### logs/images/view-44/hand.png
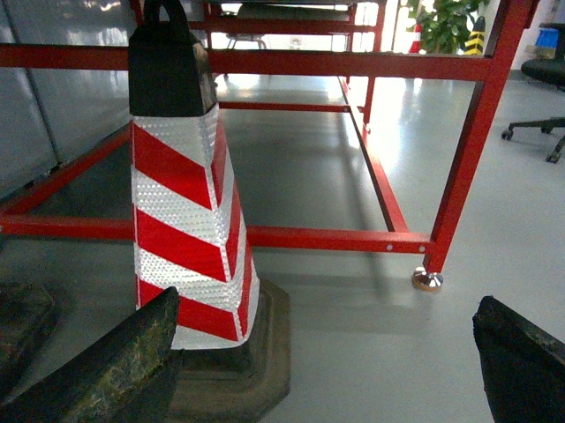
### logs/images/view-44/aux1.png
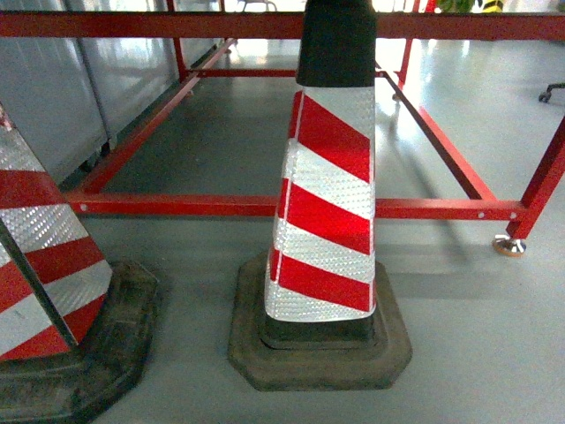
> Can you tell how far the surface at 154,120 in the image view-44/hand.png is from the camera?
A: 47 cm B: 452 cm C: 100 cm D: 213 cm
A
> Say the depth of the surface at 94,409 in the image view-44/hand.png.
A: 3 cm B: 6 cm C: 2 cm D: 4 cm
B
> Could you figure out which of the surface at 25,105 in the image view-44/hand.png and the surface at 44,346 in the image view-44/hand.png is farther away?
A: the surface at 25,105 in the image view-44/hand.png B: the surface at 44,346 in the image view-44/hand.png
A
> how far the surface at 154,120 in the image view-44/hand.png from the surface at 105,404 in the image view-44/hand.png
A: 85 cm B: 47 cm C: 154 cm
B
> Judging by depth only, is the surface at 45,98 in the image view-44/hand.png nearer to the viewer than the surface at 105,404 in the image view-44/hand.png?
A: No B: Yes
A
